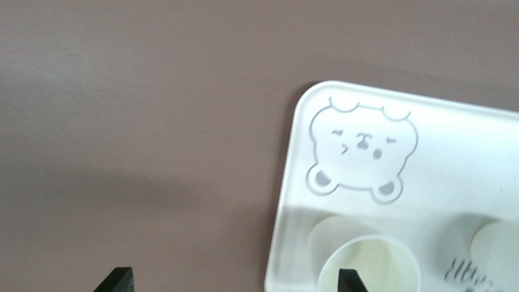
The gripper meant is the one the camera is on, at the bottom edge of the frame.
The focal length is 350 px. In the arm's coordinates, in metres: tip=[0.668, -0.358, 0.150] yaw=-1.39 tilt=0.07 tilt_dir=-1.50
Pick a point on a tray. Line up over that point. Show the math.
Tray: pixel (450, 167)
Spot straight below the gripper: (234, 206)
Gap right in the picture ≈ 0.207 m
Gap up in the picture ≈ 0.031 m
Picture right, in the arm's axes = (cos(yaw), sin(yaw)) = (cos(-1.39), sin(-1.39)) = (0.180, -0.984)
Picture up, in the arm's axes = (-sin(yaw), cos(yaw)) = (0.984, 0.180)
Move = gap right · picture right + gap up · picture up = 0.207 · (0.180, -0.984) + 0.031 · (0.984, 0.180) = (0.068, -0.198) m
Goal = tip + move = (0.668, -0.358) + (0.068, -0.198) = (0.736, -0.556) m
Distance to move = √(0.068² + (-0.198)²) = 0.209 m
Lined up before moving (within 0.02 m)? 0.209 ≥ 0.02, so no
